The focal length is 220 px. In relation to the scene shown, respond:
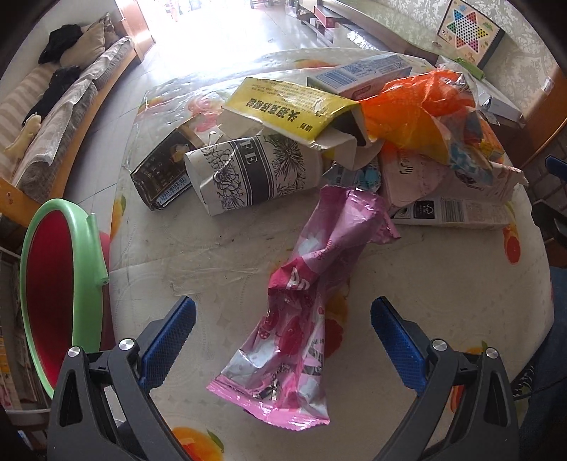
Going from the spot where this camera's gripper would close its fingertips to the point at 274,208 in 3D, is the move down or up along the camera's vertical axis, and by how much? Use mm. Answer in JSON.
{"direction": "up", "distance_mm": 58}

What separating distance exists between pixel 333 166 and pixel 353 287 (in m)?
0.088

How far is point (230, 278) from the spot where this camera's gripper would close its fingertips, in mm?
42

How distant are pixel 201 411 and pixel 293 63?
403 mm

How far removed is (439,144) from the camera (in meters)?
0.096

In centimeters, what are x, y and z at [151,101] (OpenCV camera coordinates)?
(-19.5, -20.0, 22.8)

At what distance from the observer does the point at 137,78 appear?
1.067 meters

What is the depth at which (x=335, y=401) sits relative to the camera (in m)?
0.118

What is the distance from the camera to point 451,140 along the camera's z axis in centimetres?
8.9

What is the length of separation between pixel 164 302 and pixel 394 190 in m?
0.190

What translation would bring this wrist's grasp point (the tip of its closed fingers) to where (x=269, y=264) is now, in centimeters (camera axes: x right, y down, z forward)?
(-1.0, -1.7, 2.1)

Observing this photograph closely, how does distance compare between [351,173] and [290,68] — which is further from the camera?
[290,68]

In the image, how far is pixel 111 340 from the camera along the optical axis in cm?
13.2

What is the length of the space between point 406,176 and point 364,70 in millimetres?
120

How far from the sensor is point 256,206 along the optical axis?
6.52 inches

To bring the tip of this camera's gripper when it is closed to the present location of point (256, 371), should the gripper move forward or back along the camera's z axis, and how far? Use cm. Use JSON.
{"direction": "back", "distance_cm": 2.5}

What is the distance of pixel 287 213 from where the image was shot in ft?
0.533

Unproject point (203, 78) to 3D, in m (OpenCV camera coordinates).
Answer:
(-0.116, -0.231, 0.235)

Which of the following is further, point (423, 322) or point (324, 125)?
point (423, 322)

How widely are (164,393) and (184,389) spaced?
0.022 metres

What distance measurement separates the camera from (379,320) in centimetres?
9.7

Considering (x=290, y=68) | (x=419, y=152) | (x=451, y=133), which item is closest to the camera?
(x=451, y=133)

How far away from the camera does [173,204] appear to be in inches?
6.71

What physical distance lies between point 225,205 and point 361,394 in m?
0.165

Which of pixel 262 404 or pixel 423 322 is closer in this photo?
pixel 262 404

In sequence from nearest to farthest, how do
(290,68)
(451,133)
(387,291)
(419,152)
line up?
(451,133) < (419,152) < (387,291) < (290,68)

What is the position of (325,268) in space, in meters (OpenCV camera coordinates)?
(0.020, 0.014, 0.103)
